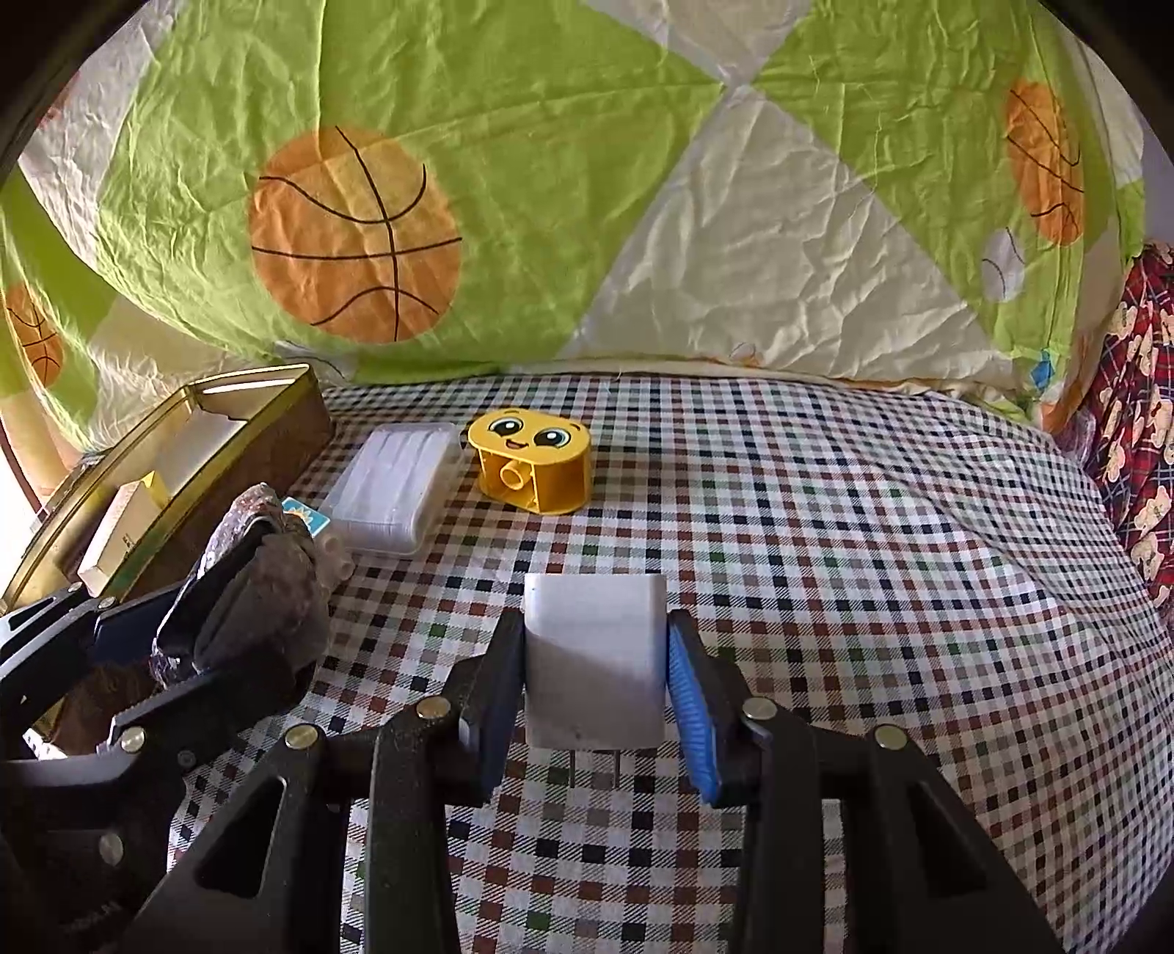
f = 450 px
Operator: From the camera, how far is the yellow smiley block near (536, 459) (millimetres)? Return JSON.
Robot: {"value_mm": 193}
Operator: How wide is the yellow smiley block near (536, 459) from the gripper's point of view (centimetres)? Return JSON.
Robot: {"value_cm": 5.2}
